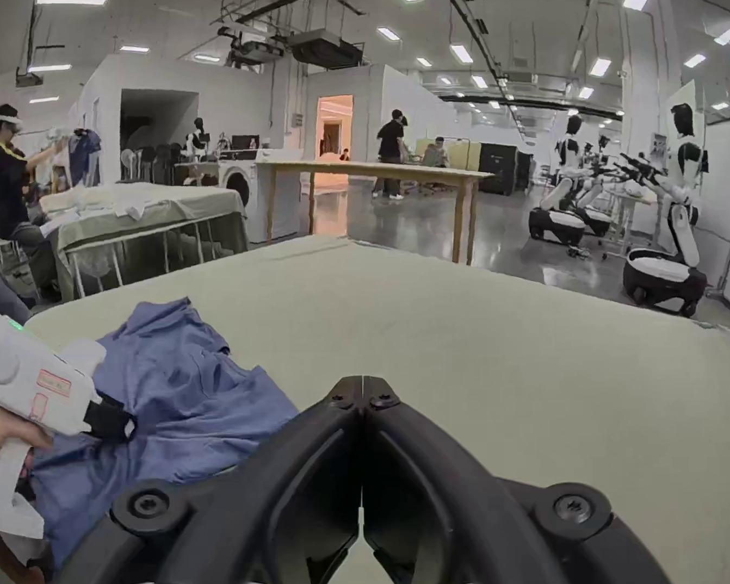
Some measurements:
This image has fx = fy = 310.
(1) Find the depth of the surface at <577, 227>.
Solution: 291 centimeters
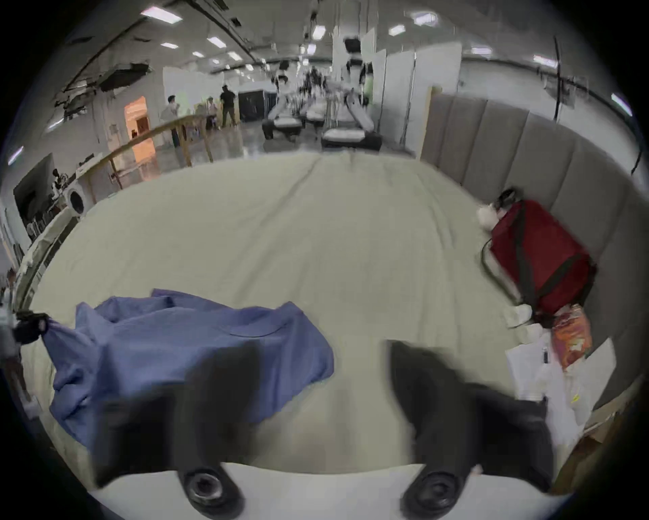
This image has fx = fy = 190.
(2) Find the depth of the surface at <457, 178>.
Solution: 53 centimeters
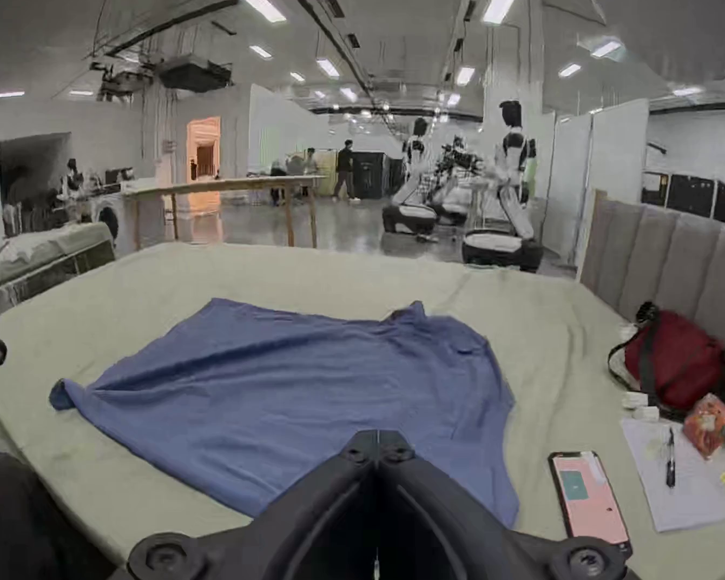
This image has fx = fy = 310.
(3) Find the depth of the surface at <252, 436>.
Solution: 34 centimeters
